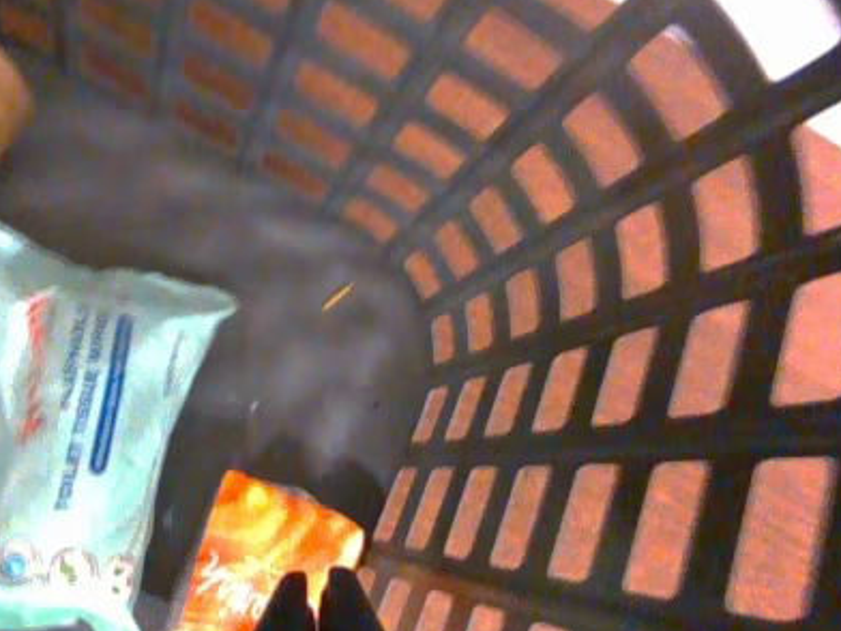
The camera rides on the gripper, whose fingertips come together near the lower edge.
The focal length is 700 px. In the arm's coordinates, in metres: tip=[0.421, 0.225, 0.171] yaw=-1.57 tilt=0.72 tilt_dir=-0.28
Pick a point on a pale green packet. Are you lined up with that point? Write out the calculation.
Pale green packet: pixel (13, 554)
Where the gripper would land if lowered vertically: (220, 559)
Gap right in the image ≈ -0.058 m
Gap up in the image ≈ 0.001 m
Image right, in the arm's axes = (cos(yaw), sin(yaw)) = (cos(-1.57), sin(-1.57)) = (0.001, -1.000)
Image up, in the arm's axes = (-sin(yaw), cos(yaw)) = (1.000, 0.001)
Move = gap right × image right + gap up × image up = -0.058 × (0.001, -1.000) + 0.001 × (1.000, 0.001) = (0.001, 0.058) m
Target = tip + move = (0.421, 0.225) + (0.001, 0.058) = (0.422, 0.283) m
Distance to move = √(0.001² + 0.058²) = 0.058 m
Lined up (within 0.02 m)? 0.058 ≥ 0.02, so no
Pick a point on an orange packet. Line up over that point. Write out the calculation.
Orange packet: pixel (275, 533)
Where the gripper would land if lowered vertically: (220, 559)
Gap right in the image ≈ 0.017 m
Gap up in the image ≈ 0.008 m
Image right, in the arm's axes = (cos(yaw), sin(yaw)) = (cos(-1.57), sin(-1.57)) = (0.001, -1.000)
Image up, in the arm's axes = (-sin(yaw), cos(yaw)) = (1.000, 0.001)
Move = gap right × image right + gap up × image up = 0.017 × (0.001, -1.000) + 0.008 × (1.000, 0.001) = (0.008, -0.017) m
Target = tip + move = (0.421, 0.225) + (0.008, -0.017) = (0.429, 0.208) m
Distance to move = √(0.008² + (-0.017)²) = 0.019 m
Lined up before the move (within 0.02 m)? 0.019 < 0.02, so yes
